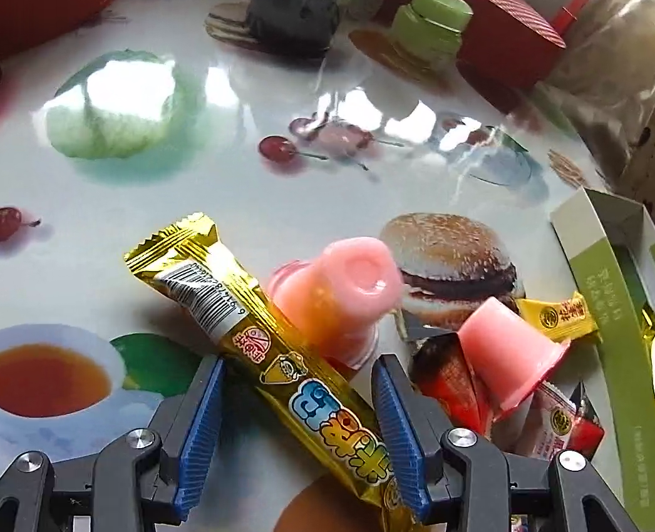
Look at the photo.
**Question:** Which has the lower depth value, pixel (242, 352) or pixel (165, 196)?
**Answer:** Pixel (242, 352)

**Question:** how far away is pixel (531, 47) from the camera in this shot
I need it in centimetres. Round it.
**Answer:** Approximately 31 centimetres

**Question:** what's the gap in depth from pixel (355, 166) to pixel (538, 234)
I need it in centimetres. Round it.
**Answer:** Approximately 4 centimetres

